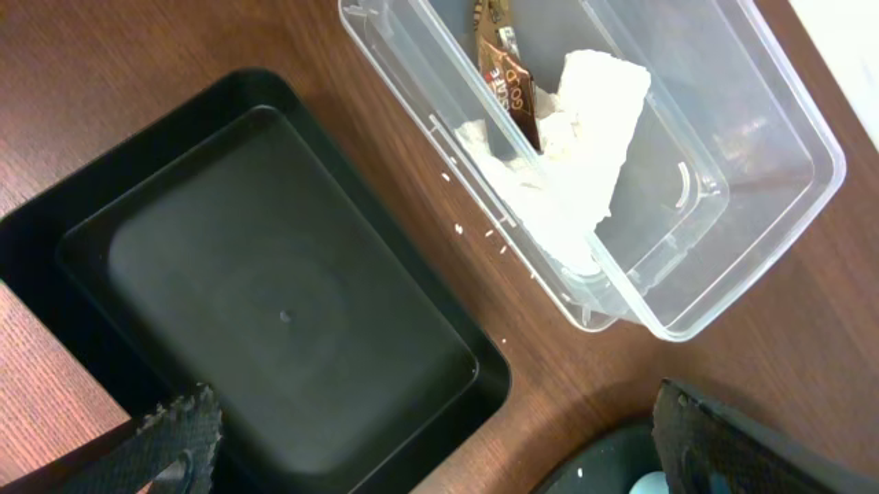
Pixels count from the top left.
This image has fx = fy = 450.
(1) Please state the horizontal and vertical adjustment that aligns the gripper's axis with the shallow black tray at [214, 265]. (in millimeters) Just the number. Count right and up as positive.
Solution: -151, -69
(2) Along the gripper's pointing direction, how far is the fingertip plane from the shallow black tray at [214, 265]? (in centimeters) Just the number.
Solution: 19.1
